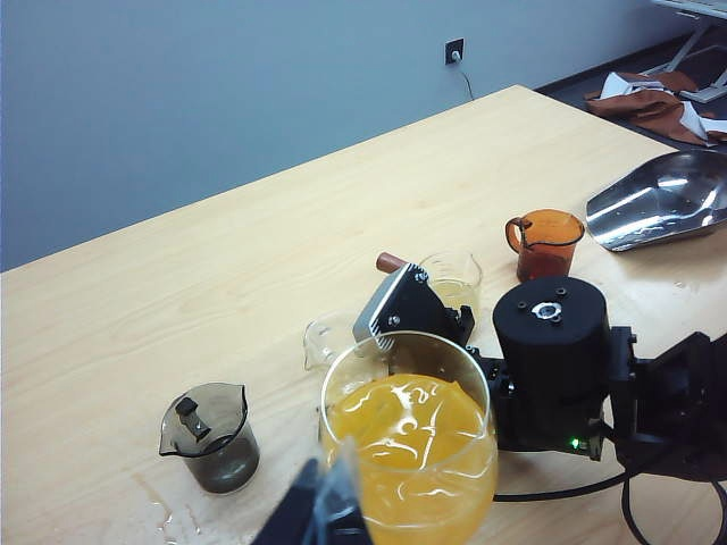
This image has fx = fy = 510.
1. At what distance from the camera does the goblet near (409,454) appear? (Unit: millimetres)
212
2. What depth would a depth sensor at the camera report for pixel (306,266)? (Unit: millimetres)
572
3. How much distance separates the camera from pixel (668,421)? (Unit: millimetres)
277
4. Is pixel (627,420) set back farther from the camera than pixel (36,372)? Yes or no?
no
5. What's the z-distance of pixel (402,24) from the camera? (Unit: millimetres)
1991
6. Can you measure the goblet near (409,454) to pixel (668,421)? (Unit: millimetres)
157
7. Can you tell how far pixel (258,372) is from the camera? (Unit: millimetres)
465
